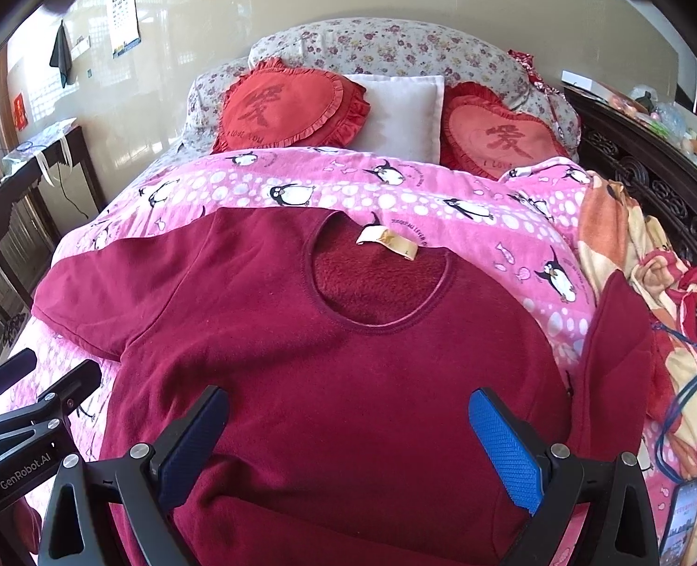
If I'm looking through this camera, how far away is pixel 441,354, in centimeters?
about 18.8cm

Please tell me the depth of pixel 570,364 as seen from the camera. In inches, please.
about 8.2in

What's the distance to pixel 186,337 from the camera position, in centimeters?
about 20.7cm

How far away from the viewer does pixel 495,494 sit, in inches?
about 5.2in

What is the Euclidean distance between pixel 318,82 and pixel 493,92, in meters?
about 0.544m

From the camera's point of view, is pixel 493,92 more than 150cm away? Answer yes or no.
no

